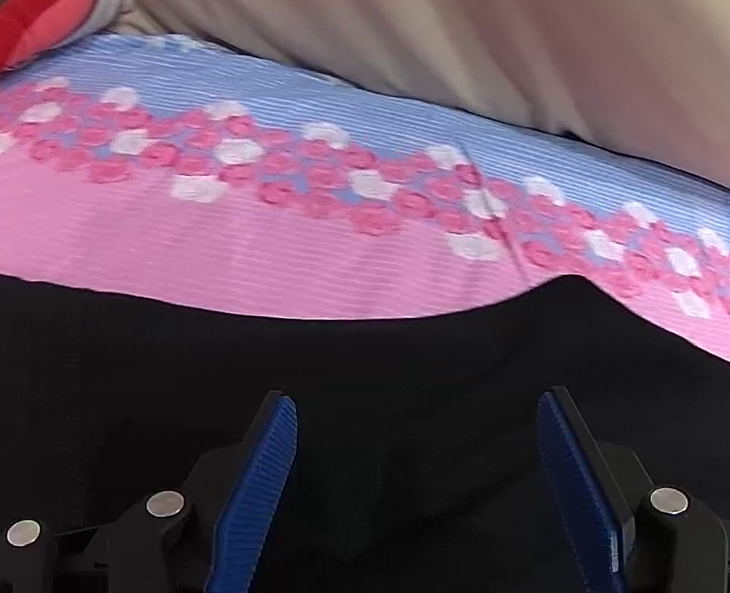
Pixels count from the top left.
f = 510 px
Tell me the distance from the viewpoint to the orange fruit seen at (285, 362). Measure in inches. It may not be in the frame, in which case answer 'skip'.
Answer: skip
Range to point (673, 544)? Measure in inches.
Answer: 2.4in
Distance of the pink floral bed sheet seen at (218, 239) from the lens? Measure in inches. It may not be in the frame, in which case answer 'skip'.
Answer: 12.0in
